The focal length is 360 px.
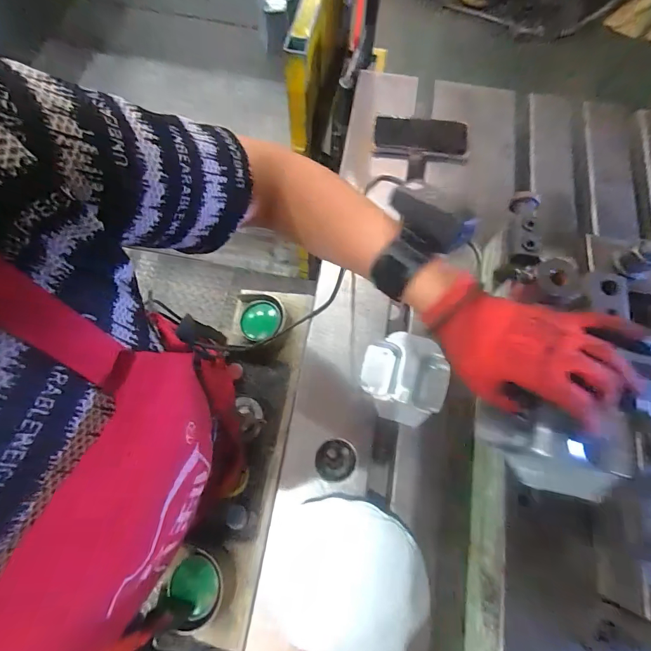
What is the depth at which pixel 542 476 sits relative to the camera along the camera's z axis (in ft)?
0.90

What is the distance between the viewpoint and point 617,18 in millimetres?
1921

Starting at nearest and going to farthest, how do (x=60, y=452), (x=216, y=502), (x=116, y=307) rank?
(x=60, y=452), (x=116, y=307), (x=216, y=502)

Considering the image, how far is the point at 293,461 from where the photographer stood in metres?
0.47

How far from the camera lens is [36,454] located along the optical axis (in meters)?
0.18

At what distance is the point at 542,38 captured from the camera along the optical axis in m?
2.10

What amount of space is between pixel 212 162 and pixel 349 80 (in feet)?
1.92

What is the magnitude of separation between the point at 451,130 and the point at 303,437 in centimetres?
57.0

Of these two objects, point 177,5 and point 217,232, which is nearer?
point 217,232

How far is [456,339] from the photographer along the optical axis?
0.929 ft

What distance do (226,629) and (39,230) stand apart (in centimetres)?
52.6

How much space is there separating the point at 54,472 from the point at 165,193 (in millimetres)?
169

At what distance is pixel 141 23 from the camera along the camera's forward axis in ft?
3.98

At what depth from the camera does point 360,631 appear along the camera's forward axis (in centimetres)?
39.0

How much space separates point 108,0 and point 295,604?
168.4cm

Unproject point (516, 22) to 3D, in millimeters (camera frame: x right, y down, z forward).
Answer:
(1088, -1724, 2075)

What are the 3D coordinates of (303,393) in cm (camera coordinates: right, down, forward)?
(-3.2, 10.0, 53.7)

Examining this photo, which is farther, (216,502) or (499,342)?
(216,502)

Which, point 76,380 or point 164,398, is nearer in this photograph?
point 76,380

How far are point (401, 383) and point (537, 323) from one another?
8.81 inches

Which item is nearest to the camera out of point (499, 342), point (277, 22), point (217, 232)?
point (499, 342)

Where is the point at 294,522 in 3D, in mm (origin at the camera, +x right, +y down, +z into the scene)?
(-38, 240, 445)

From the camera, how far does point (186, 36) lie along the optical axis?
4.002 ft
